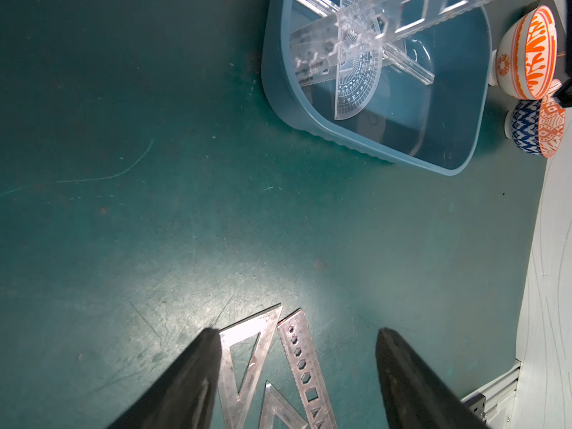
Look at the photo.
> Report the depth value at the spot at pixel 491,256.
0.440 meters
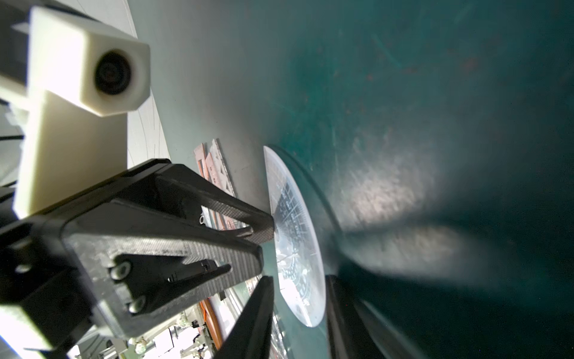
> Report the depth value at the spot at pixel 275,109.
0.106 meters
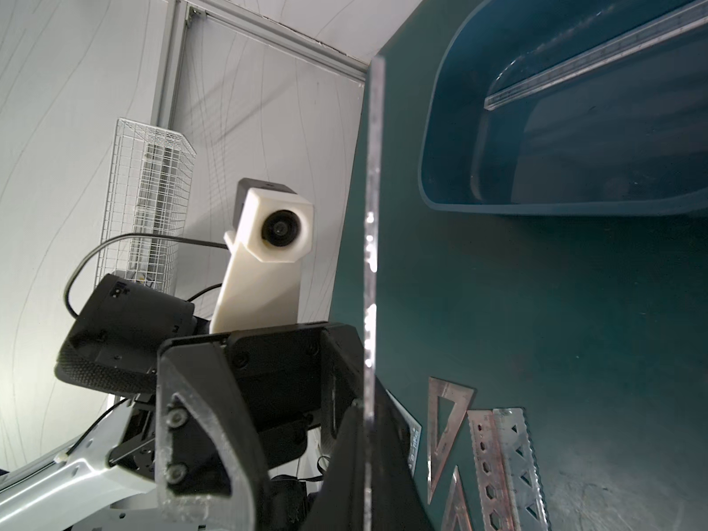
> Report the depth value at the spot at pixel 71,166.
0.518 meters
